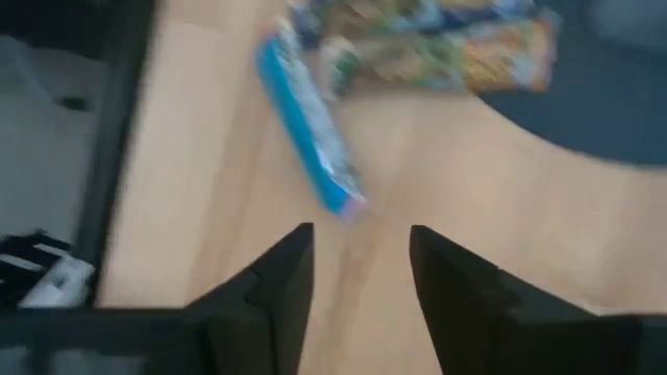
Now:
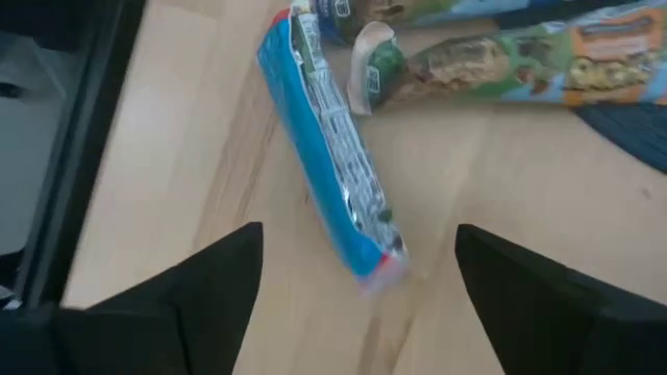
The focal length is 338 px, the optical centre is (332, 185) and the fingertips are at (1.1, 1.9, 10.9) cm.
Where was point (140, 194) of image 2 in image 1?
[166, 168]
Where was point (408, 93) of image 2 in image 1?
[359, 82]
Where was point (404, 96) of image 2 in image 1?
[357, 83]
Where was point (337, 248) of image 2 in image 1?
[317, 194]
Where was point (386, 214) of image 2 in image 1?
[350, 169]
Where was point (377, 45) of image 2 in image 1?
[339, 52]
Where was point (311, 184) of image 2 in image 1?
[297, 151]
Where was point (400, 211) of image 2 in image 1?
[360, 169]
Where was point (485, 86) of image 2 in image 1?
[409, 78]
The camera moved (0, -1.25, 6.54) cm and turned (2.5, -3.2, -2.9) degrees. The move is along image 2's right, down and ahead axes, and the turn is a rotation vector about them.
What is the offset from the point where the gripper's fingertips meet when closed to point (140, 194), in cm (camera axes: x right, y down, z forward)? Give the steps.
Match in image 1: (166, 168)
Lens distortion: small
Corrected for the turn = (166, 168) rotated by (-2.5, 3.2, 2.9) degrees = (190, 175)
Parallax in x = 190 - 140 = 50 px
Pixels from centre = 190 - 332 = -142 px
Depth = (focal length * move right - pixels from centre * move ahead) / parallax = (338 * 0 - (-142) * 6.54) / 50 = (0 - (-928.68)) / 50 = 928.68 / 50 = 18.6 cm
Right of the camera = (x - centre x) * depth / focal length = (140 - 332) * 18.6 / 338 = -10.6 cm
Down from the camera = (y - centre y) * depth / focal length = (194 - 185) * 18.6 / 338 = 0.5 cm
Offset = (right, down, depth) - fingertips = (-10.6, 0.5, 18.6) - (1.1, 1.9, 10.9) = (-11.7, -1.4, 7.7) cm
Is that point where the fingertips would close? no
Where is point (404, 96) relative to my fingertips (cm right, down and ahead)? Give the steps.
Match in image 1: (357, 83)
Lens distortion: small
Corrected for the turn = (357, 83) rotated by (-2.5, 3.2, 2.9) degrees = (380, 100)
Parallax in x = 380 - 404 = -24 px
Pixels from centre = 380 - 332 = 48 px
Depth = (focal length * move right - pixels from centre * move ahead) / parallax = (338 * 0 - 48 * 6.54) / (-24) = (0 - 313.92) / (-24) = -313.92 / (-24) = 13.1 cm
Right of the camera = (x - centre x) * depth / focal length = (404 - 332) * 13.1 / 338 = 2.8 cm
Down from the camera = (y - centre y) * depth / focal length = (96 - 185) * 13.1 / 338 = -3.4 cm
Offset = (right, down, depth) - fingertips = (2.8, -3.4, 13.1) - (1.1, 1.9, 10.9) = (1.7, -5.3, 2.2) cm
Is that point where the fingertips would close? no
